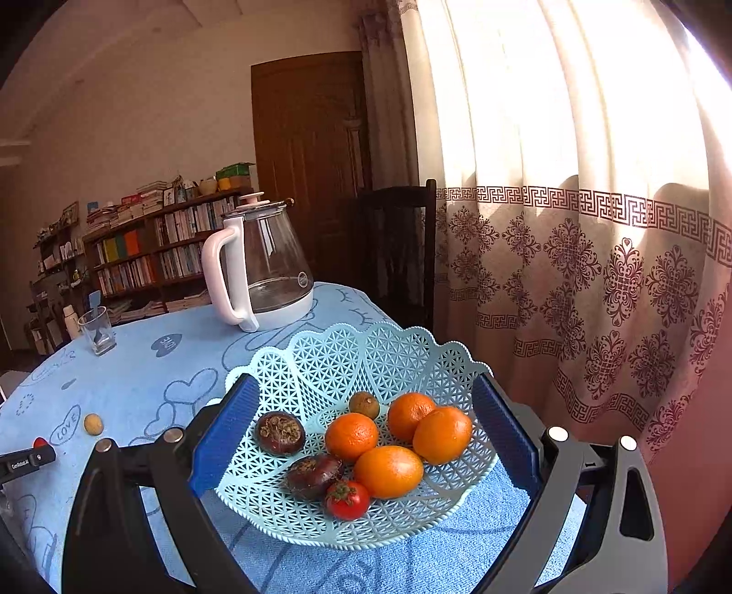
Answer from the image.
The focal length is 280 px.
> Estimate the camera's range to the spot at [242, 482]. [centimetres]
14.2
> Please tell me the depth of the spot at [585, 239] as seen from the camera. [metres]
0.407
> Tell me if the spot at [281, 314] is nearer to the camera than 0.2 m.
No
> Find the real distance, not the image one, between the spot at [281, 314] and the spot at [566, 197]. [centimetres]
66.1
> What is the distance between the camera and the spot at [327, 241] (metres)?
2.005
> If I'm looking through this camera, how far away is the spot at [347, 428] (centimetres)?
17.8
